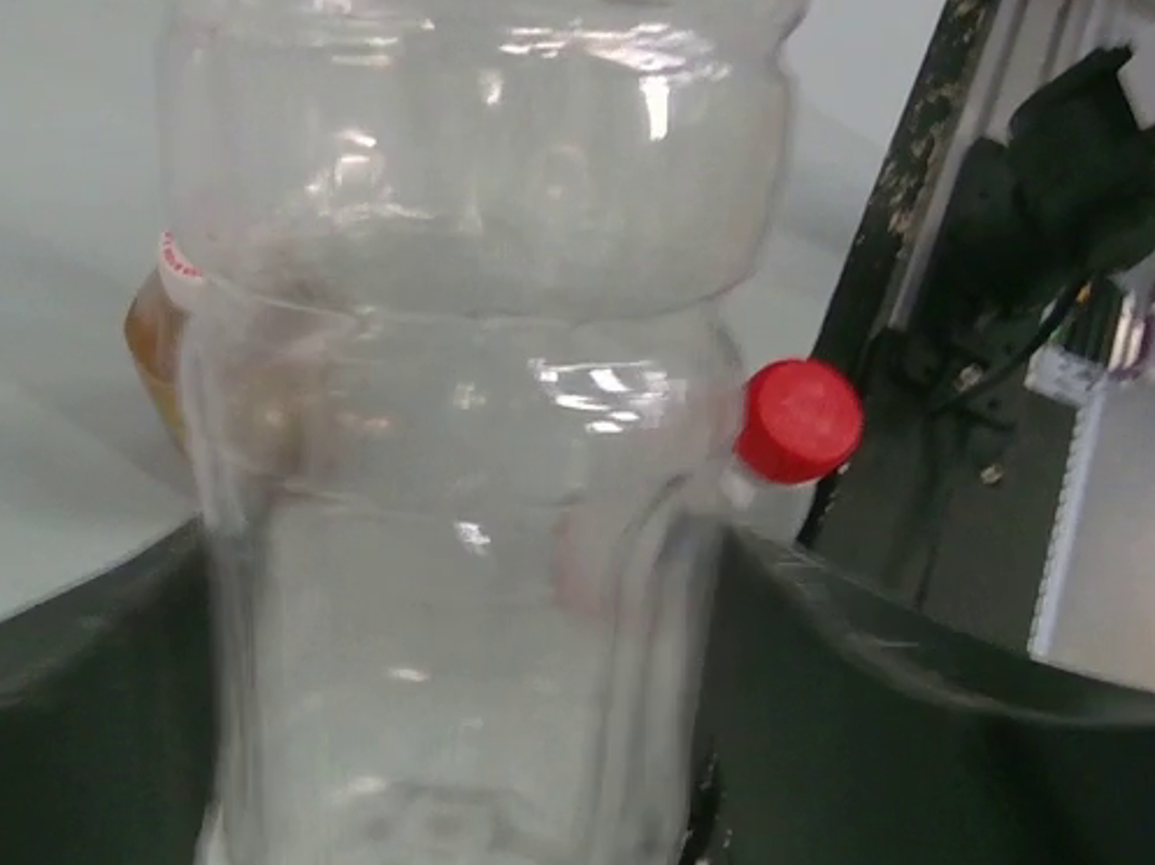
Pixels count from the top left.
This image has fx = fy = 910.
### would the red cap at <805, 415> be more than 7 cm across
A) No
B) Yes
A) No

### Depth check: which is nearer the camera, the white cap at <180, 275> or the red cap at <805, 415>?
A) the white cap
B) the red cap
B) the red cap

